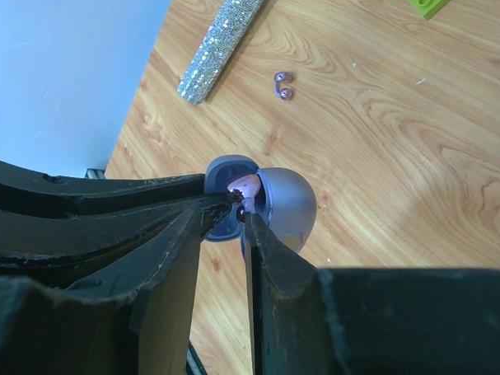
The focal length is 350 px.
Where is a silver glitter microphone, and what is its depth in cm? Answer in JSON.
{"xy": [203, 77], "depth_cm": 44.5}
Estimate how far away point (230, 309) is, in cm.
42.5
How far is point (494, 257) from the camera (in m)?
0.24
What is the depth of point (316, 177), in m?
0.35
